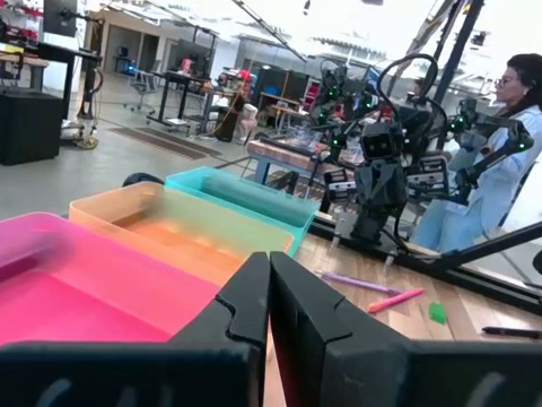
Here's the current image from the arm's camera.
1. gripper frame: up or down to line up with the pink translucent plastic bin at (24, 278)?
down
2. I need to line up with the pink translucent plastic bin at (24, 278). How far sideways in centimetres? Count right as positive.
-24.0
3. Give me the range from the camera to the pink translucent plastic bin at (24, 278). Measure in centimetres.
38.4
